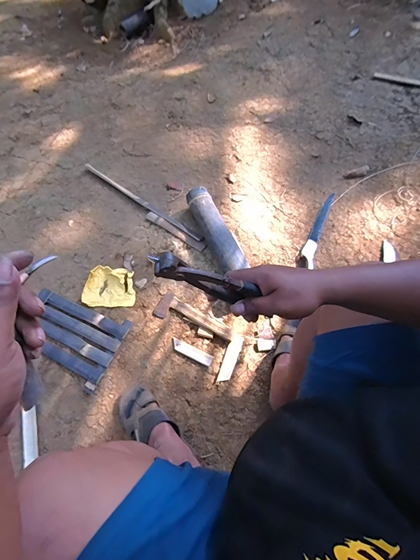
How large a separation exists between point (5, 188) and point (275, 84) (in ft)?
4.988

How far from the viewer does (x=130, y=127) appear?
56.43 inches

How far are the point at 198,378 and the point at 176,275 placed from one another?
605 millimetres

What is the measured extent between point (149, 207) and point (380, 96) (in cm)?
143.2

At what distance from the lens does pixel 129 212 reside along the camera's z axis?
1.142 metres

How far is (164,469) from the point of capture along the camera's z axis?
386 mm

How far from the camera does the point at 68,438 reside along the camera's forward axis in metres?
0.764

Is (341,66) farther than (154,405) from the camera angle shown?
Yes

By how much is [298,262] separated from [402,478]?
33.26 inches

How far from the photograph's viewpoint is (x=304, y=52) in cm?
174.7

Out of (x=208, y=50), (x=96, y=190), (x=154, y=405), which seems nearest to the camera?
(x=154, y=405)

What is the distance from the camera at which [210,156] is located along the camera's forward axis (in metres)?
1.289

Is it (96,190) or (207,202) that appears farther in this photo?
(96,190)

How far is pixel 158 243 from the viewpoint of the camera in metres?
1.062

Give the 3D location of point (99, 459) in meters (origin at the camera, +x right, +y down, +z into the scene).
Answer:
(-0.140, 0.226, 0.352)

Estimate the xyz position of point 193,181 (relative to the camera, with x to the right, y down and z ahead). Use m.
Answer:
(-0.072, -0.429, 1.229)

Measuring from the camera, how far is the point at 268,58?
5.708 ft

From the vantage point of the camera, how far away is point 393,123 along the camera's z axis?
1.428m

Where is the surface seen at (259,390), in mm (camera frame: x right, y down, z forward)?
(142, 317, 808)

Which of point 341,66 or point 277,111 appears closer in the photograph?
point 277,111

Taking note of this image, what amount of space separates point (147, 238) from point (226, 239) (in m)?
0.320

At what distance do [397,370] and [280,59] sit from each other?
6.578 feet

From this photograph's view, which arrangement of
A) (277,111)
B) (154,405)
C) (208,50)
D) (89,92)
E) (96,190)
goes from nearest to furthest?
(154,405), (96,190), (277,111), (89,92), (208,50)
